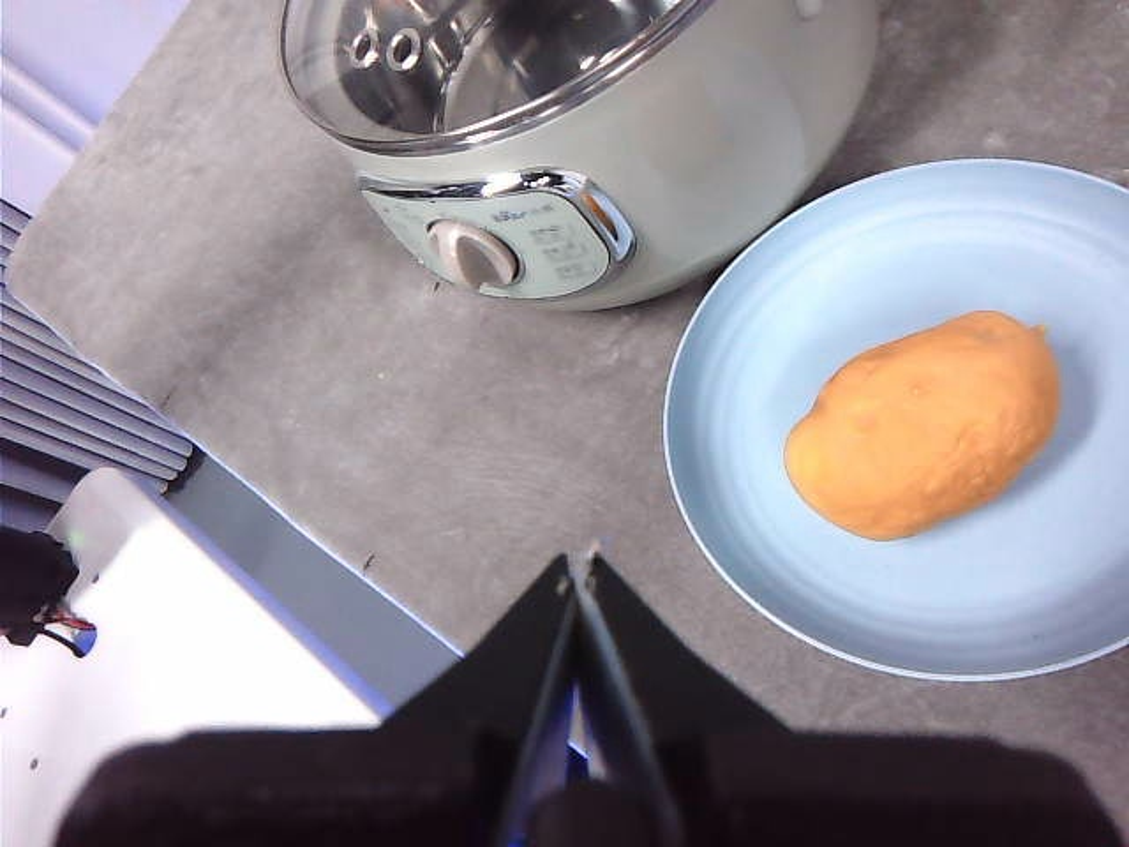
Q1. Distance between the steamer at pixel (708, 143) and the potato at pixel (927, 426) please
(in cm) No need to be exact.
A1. Roughly 13 cm.

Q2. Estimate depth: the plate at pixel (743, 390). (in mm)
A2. It's 340 mm away.

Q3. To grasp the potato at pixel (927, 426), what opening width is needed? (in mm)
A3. roughly 61 mm

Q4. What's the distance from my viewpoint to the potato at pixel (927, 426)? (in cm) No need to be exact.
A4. Maybe 25 cm.

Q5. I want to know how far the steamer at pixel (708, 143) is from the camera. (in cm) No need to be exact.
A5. That's 29 cm.

